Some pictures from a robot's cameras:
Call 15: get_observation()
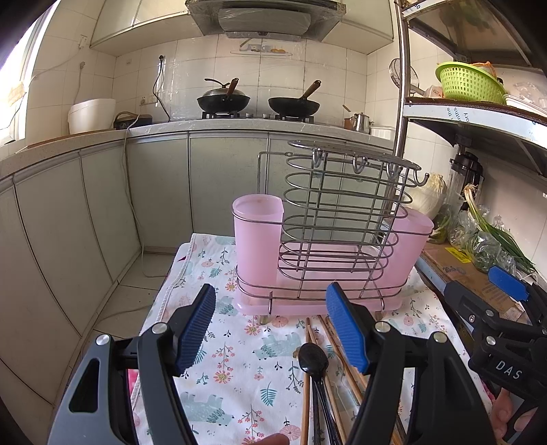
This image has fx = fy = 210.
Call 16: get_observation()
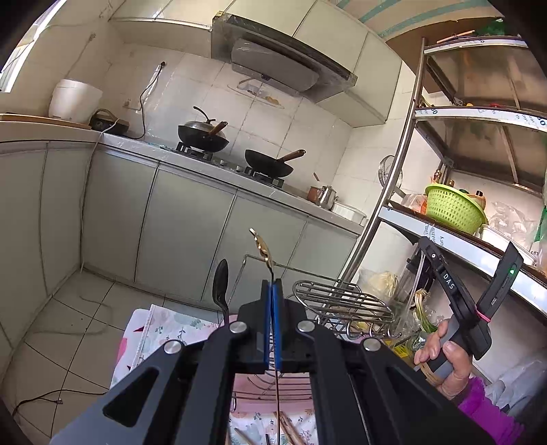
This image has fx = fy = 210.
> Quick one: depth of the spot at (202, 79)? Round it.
Around 117cm
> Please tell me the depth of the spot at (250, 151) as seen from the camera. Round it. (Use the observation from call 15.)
Around 97cm
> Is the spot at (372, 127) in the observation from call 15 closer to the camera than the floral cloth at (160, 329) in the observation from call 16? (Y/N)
N
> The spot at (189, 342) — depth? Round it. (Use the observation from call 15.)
Around 7cm
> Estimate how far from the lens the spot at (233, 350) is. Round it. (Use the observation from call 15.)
Around 24cm
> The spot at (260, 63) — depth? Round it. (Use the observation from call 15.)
Around 117cm
